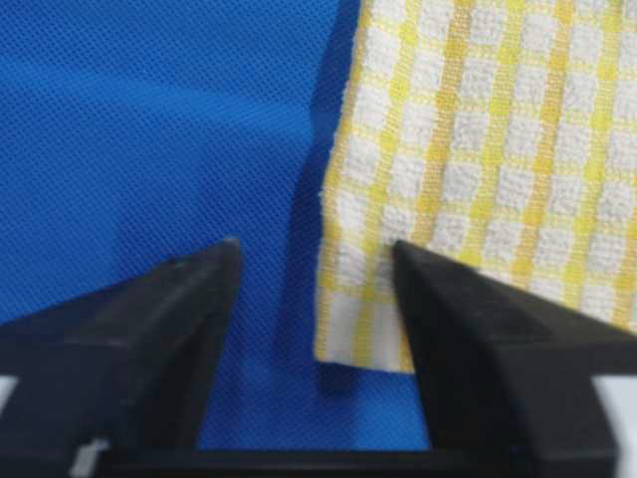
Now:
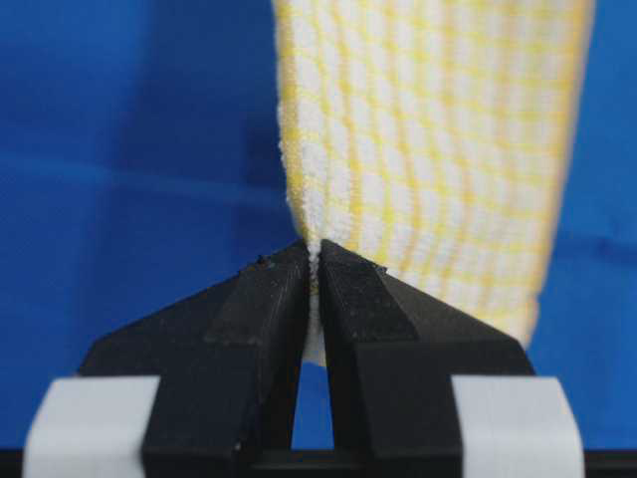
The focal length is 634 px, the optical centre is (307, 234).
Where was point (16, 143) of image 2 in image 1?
out of view
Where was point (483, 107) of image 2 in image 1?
out of view
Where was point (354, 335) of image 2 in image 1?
on the gripper
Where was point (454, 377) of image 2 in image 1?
on the gripper
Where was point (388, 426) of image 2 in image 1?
on the gripper
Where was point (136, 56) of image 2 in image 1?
out of view
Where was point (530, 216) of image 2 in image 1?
out of view
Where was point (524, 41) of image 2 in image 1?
out of view
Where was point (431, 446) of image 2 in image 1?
on the gripper
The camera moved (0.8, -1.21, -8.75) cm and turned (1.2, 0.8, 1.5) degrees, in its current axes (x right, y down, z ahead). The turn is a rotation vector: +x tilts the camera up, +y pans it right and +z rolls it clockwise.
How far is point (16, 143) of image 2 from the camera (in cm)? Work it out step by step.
Same point in image 1: out of view, so can't triangulate
Depth ≈ 24.4 cm
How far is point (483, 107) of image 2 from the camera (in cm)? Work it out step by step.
Same point in image 1: out of view, so can't triangulate
Depth ≈ 24.4 cm
